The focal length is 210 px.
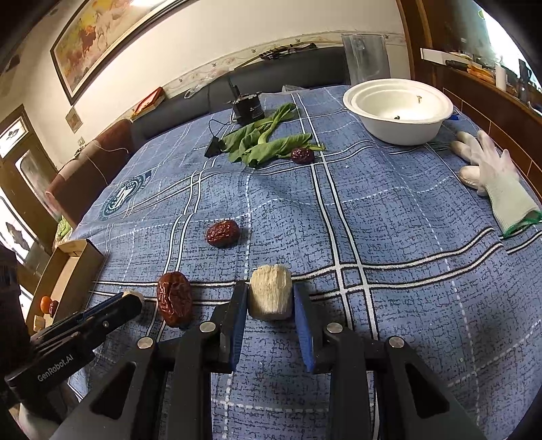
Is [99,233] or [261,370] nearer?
[261,370]

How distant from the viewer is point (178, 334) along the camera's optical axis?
0.434 feet

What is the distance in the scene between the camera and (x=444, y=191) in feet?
0.438

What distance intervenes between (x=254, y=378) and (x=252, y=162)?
0.222 metres

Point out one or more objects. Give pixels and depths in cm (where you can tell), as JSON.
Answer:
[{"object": "white glove", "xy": [498, 182]}, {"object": "white bowl", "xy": [398, 108], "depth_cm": 21.7}]

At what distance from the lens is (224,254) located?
0.559ft

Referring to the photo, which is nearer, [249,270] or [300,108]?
[249,270]

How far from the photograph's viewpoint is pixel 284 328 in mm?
118

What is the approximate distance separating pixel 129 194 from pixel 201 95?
1.046 meters

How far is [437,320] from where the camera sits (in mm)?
86

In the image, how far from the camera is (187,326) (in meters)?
0.134

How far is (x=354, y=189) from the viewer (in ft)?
0.563

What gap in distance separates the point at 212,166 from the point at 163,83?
1549mm

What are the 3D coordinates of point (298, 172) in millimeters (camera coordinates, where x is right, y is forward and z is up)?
(33, 216, 66)

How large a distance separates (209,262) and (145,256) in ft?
0.297

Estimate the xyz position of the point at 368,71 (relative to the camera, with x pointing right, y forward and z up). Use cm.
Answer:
(17.1, 24.2, 27.5)

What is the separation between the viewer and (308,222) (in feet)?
0.499
